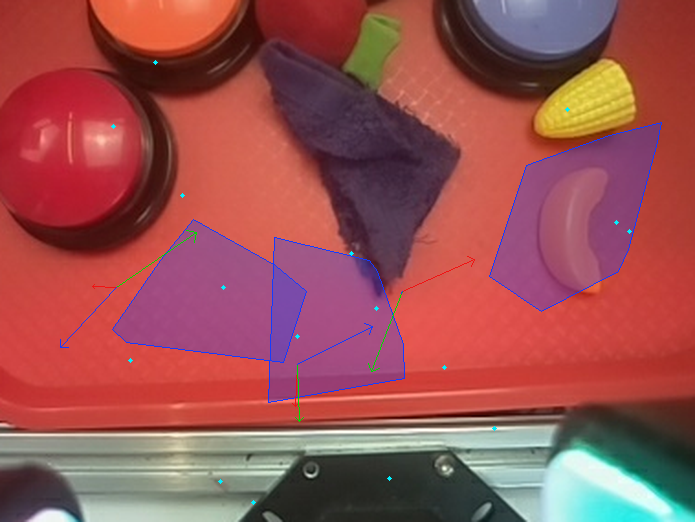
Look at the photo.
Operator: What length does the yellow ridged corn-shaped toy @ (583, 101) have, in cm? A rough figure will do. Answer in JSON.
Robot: {"estimate_cm": 5}
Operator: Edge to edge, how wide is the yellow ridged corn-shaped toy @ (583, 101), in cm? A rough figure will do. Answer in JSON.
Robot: {"estimate_cm": 3}
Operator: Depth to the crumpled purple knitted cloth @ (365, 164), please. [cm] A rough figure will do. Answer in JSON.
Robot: {"estimate_cm": 27}
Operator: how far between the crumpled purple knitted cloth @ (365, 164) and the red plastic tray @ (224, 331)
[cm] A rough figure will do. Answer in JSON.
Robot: {"estimate_cm": 10}
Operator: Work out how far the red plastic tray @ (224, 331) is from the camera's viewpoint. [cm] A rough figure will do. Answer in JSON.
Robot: {"estimate_cm": 29}
